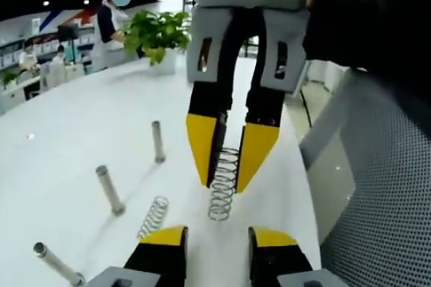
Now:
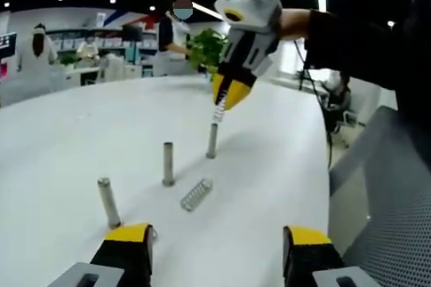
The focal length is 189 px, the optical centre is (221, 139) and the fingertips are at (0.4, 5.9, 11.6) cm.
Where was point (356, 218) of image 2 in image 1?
[337, 196]
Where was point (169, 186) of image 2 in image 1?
[120, 214]
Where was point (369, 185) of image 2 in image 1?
[350, 156]
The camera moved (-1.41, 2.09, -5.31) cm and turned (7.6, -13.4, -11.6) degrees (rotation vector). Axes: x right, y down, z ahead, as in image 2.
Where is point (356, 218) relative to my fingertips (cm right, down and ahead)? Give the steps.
Match in image 1: (337, 196)
Lens distortion: large, but it mostly cancels out here
Without the rotation = (337, 196) rotated by (-7.6, 13.4, 11.6) degrees = (399, 274)
Parallax in y = 274 - 218 = 56 px
Pixels from centre = 274 - 139 = 135 px
Depth = (focal length × move down - pixels from centre × move ahead) / parallax = (189 × 2.09 - 135 × (-5.31)) / 56 = (395.01 - (-716.85)) / 56 = 1111.86 / 56 = 19.9 cm
Right of the camera ≈ 19.2 cm
Down from the camera ≈ 11.2 cm
Offset = (right, down, depth) - fingertips = (19.2, 11.2, 19.9) - (0.4, 5.9, 11.6) = (18.8, 5.3, 8.3) cm
Would the fingertips close on that exact spot? no
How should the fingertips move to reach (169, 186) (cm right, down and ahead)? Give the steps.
Match in image 1: (120, 214)
Lens distortion: too large to triangulate
Depth by eye ≈ 23.1 cm
Right of the camera ≈ -6.7 cm
Down from the camera ≈ 6.0 cm
Offset = (right, down, depth) - fingertips = (-6.7, 6.0, 23.1) - (0.4, 5.9, 11.6) = (-7.1, 0.1, 11.5) cm
Would the fingertips close on that exact spot? no
